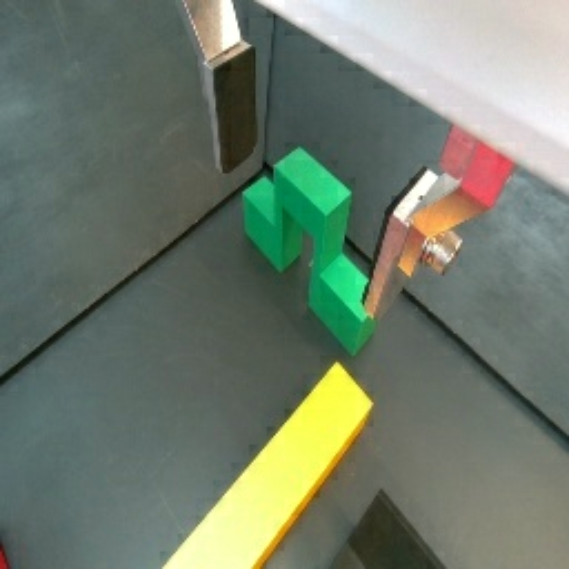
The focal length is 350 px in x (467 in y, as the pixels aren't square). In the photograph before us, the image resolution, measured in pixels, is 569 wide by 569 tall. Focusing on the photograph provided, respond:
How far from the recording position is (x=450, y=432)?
0.29 m

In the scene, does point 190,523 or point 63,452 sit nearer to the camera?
point 190,523

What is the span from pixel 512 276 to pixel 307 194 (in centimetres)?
18.7

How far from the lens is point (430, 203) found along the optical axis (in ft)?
0.34

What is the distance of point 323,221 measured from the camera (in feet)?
0.90

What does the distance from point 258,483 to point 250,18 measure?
1.211ft

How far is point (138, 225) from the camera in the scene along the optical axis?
1.170 feet

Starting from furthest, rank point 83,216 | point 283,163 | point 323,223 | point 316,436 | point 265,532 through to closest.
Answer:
point 83,216 > point 283,163 > point 323,223 > point 316,436 > point 265,532

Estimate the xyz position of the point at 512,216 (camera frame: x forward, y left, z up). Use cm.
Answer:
(29.2, -19.9, 4.5)

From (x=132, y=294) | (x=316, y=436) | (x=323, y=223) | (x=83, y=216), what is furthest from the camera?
(x=132, y=294)

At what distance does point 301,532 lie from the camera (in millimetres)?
255

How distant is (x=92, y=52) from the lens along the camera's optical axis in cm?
32.4

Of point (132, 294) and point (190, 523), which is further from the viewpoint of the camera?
point (132, 294)

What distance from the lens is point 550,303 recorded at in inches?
11.20

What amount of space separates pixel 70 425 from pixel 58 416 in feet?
0.04

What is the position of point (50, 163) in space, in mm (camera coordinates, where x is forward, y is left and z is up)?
(312, 206, 84)

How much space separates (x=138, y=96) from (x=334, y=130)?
0.20 metres

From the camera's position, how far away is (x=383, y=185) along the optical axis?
0.35 meters

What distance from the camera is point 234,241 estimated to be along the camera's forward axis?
387 mm

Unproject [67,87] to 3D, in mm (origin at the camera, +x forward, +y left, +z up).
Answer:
(316, 193, 137)

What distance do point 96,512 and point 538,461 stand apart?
0.35m

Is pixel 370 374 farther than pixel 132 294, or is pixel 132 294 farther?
pixel 132 294

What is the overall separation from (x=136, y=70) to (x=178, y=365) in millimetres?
225
